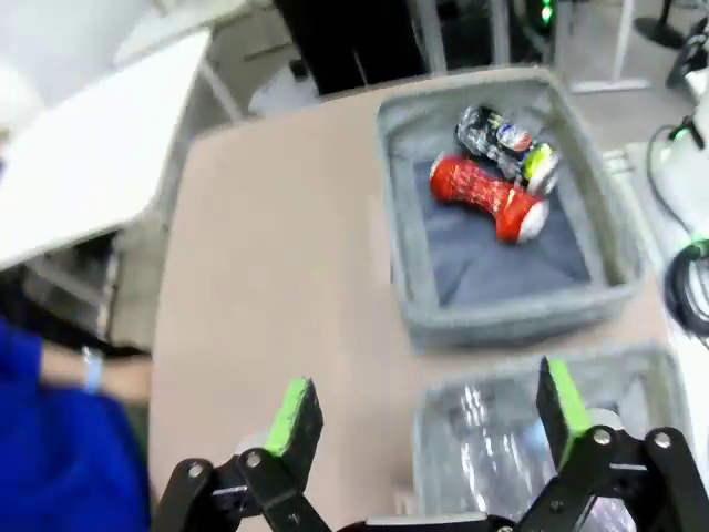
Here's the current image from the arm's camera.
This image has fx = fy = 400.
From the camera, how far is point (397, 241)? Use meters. 0.35m
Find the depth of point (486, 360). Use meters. 0.37m
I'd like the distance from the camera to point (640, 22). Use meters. 1.68m
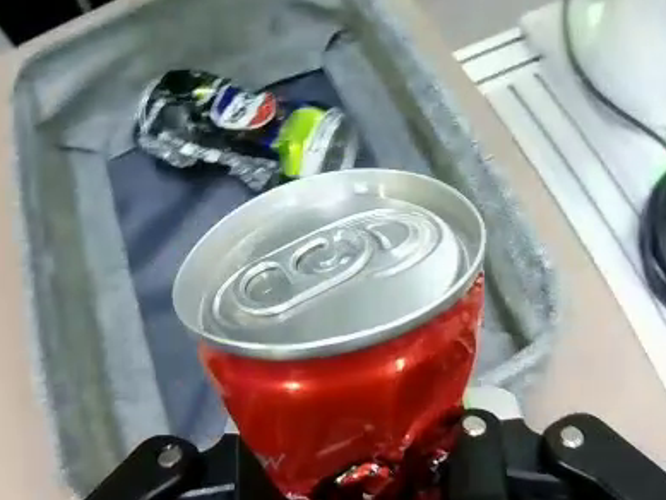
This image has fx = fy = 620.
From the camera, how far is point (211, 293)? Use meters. 0.10m
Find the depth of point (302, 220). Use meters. 0.11m
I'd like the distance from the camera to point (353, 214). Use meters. 0.11m
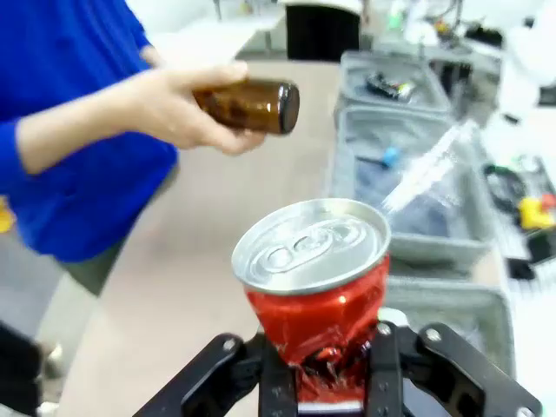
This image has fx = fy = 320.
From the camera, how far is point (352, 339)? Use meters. 0.09m
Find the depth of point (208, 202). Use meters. 0.52m
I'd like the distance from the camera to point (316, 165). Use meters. 0.57m
